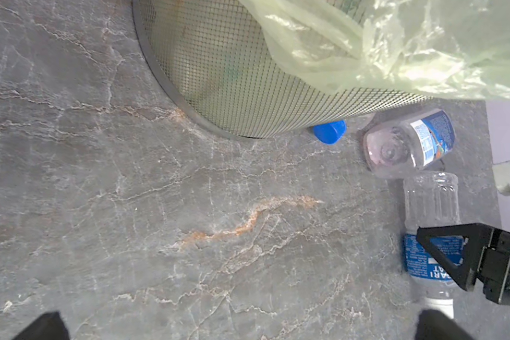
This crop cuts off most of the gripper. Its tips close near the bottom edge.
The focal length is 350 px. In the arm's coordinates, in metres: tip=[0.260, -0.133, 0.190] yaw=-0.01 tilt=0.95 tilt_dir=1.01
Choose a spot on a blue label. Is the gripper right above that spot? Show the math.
Blue label: at (421, 263)
Going straight down, the gripper lands at: (67, 286)
Error right in the image ≈ 0.405 m
Error up in the image ≈ 0.006 m
Image right, in the arm's axes = (cos(yaw), sin(yaw)) = (cos(-0.01), sin(-0.01)) = (1.000, -0.010)
Image up, in the arm's axes = (-sin(yaw), cos(yaw)) = (0.010, 1.000)
Move = error right * image right + error up * image up = 0.405 * (1.000, -0.010) + 0.006 * (0.010, 1.000) = (0.405, 0.002) m
New position = tip + move = (0.260, -0.133) + (0.405, 0.002) = (0.665, -0.131) m
Distance to move = sqrt(0.405^2 + 0.002^2) = 0.405 m
Lined up (within 0.02 m)? 0.405 >= 0.02, so no
